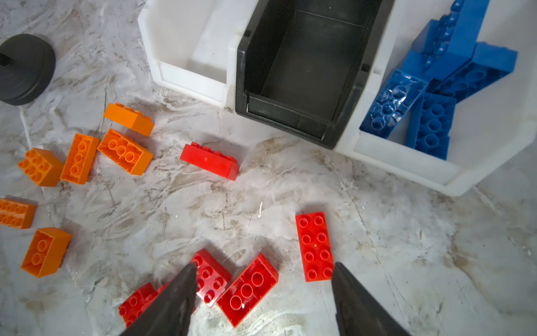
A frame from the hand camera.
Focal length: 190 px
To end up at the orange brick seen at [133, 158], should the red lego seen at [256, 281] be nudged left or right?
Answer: Left.
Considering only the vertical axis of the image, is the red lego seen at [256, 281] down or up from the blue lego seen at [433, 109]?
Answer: Down.
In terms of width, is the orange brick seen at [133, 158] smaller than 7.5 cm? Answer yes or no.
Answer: Yes.
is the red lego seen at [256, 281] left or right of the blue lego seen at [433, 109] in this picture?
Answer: Left.
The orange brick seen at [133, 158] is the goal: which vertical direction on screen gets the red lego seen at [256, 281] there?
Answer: Up.
